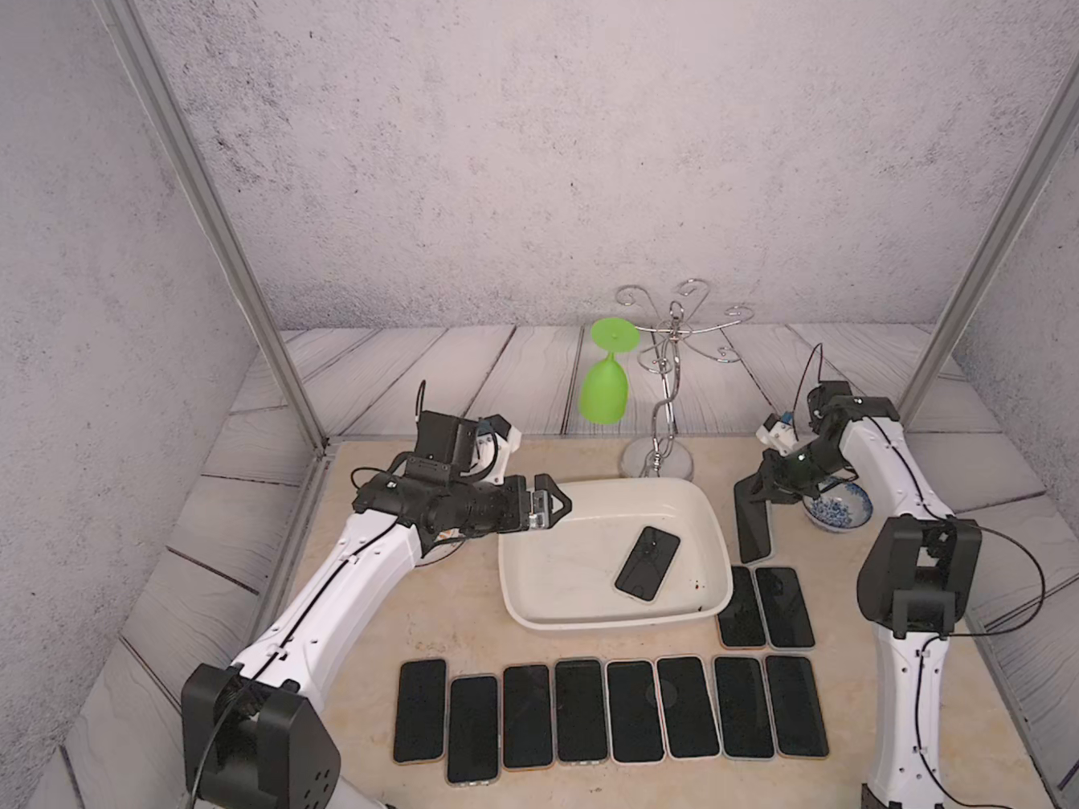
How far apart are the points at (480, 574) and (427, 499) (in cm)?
48.3
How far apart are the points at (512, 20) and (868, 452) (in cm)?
68.5
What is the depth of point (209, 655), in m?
0.911
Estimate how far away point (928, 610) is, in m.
0.644
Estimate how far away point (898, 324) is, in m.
1.074
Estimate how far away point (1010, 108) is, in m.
0.822
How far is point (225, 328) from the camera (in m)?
0.971
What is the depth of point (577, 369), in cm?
114.7
